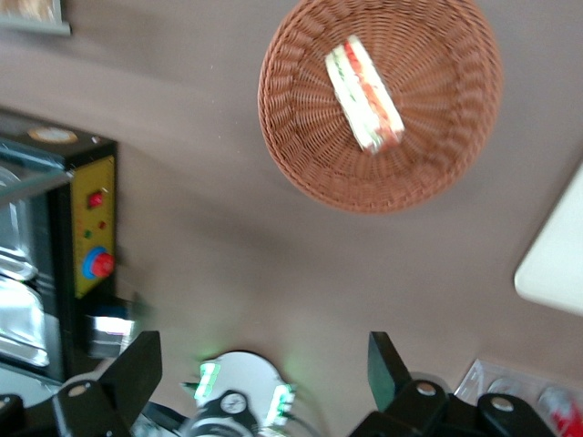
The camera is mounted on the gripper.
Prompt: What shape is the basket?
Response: Round

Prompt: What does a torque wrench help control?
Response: How tightly a bolt is turned

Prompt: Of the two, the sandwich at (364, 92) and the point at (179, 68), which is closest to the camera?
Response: The sandwich at (364, 92)

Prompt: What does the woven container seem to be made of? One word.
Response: Wicker

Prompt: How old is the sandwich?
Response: I can't tell the sandwich's age from a photo.

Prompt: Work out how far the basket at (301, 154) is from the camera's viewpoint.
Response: ~0.510 m

